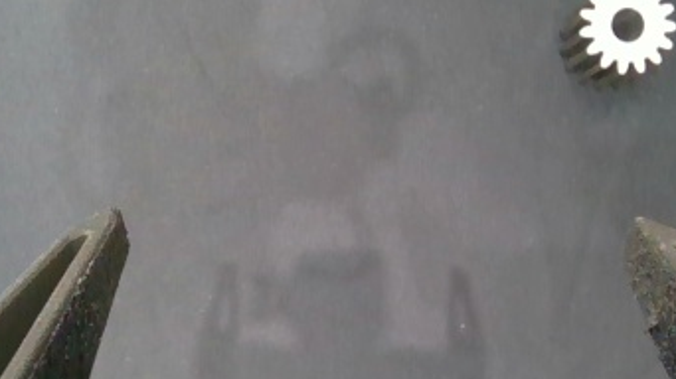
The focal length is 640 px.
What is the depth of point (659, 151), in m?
0.31
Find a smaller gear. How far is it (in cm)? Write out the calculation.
Position in the image: (613, 38)
Edge pixels: (587, 9), (660, 62)
Span in the image = sqrt((660 - 587)**2 + (62 - 9)**2) = 90 px
Real span ~ 4.0 cm
Distance = focal length * real span / span in the image = 640 * 4.0 / 90 = 28.4 cm
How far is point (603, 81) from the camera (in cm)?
30.4
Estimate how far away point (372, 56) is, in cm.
30.3
